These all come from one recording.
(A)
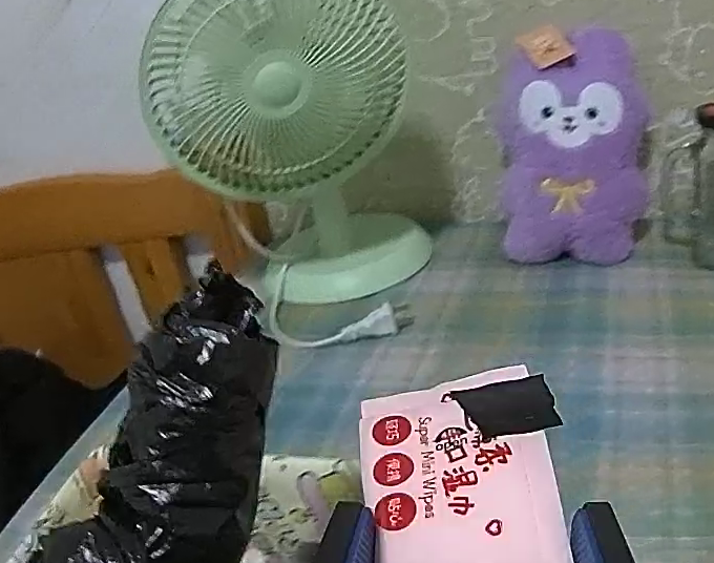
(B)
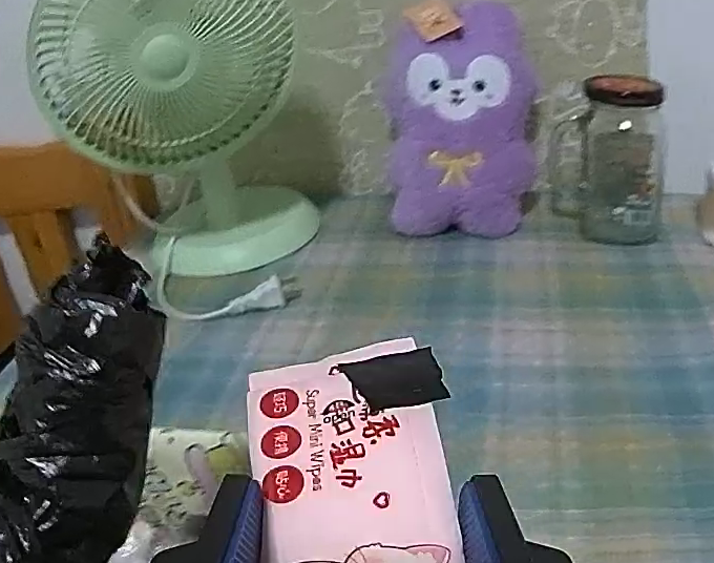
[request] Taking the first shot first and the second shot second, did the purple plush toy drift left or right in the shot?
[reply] Left
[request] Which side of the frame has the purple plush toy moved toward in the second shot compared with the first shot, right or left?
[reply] Left
